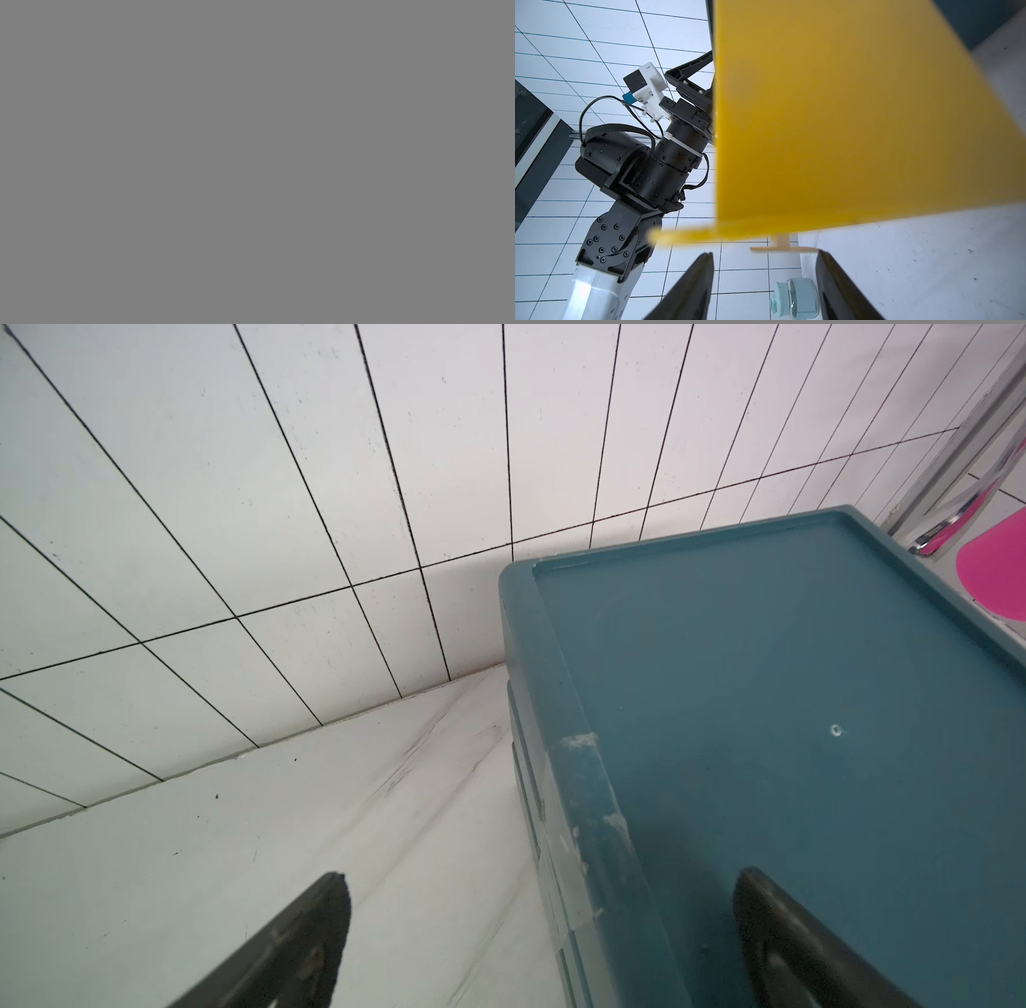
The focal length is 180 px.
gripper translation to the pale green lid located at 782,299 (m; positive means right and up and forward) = [0.043, -0.404, 0.194]
